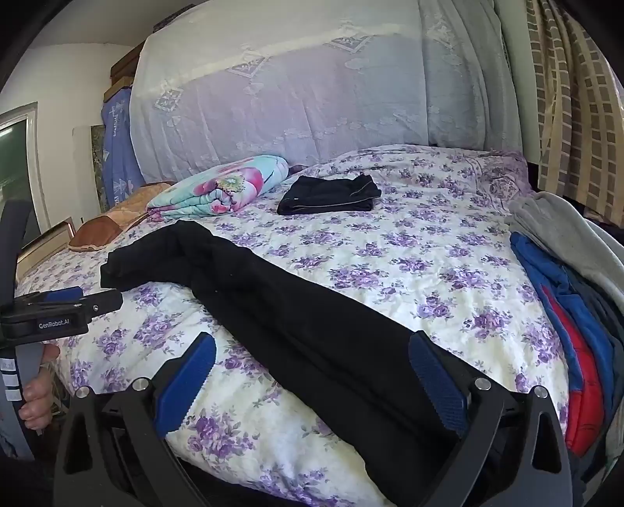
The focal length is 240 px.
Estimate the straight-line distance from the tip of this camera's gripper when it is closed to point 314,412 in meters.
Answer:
0.084

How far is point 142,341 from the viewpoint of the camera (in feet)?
0.794

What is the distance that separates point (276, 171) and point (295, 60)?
1.720 ft

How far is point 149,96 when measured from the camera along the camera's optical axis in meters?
0.819

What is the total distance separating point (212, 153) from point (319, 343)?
1.125 metres

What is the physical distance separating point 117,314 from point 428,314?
1.420ft

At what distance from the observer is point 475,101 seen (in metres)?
0.615

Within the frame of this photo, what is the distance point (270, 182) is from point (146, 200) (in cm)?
58.3

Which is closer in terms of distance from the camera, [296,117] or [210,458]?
[210,458]

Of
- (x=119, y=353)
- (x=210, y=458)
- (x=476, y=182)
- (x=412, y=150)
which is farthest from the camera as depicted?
(x=412, y=150)

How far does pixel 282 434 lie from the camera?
5.81 inches

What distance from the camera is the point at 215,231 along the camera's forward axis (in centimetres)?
54.1

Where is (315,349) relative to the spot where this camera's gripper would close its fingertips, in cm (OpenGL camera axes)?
(0.1, -3.5, -6.8)

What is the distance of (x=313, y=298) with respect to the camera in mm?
259

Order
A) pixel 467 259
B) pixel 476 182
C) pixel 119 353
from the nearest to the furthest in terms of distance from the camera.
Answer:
pixel 119 353
pixel 467 259
pixel 476 182

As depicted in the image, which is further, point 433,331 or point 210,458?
point 433,331

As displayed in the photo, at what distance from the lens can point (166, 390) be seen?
0.062 m

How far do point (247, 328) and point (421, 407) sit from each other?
183 millimetres

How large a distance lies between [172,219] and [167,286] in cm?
50.5

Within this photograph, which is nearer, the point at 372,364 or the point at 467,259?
the point at 372,364

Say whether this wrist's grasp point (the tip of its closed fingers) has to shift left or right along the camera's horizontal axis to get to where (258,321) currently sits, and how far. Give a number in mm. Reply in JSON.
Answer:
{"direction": "left", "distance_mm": 57}

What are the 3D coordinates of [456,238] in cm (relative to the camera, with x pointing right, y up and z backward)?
(28.9, 5.5, -42.2)

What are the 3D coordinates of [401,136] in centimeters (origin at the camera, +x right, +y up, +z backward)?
(33.6, 49.6, -78.0)

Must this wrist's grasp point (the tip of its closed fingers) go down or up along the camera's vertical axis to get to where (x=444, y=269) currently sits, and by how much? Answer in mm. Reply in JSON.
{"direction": "up", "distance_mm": 31}

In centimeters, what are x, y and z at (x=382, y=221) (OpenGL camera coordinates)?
(15.9, 10.2, -52.8)

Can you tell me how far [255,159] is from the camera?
34.61 inches

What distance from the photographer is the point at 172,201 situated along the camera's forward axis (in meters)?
0.724
